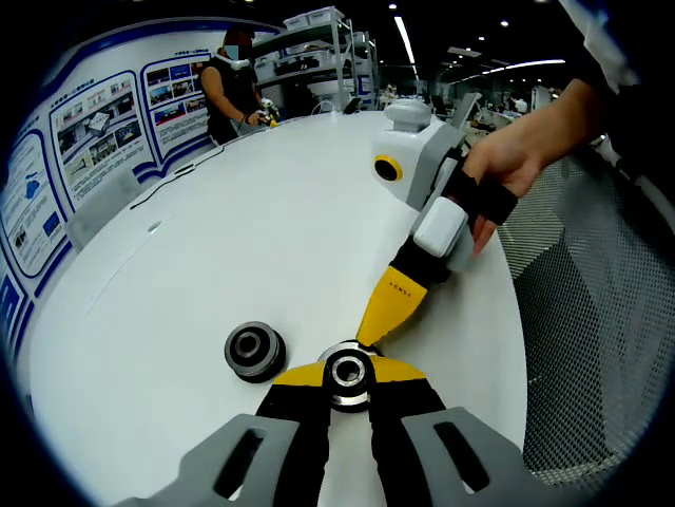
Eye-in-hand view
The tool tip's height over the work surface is 3 cm.
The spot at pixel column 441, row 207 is 8 cm above the work surface.
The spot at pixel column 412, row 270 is 6 cm above the work surface.
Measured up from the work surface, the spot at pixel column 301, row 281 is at 0 cm.
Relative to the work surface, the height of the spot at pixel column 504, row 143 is 12 cm.
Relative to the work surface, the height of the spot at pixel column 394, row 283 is 5 cm.
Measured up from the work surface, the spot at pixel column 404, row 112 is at 13 cm.
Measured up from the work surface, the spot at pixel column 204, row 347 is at 0 cm.
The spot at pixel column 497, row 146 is 11 cm above the work surface.
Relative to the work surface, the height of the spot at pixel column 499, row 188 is 8 cm.
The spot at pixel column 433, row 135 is 11 cm above the work surface.
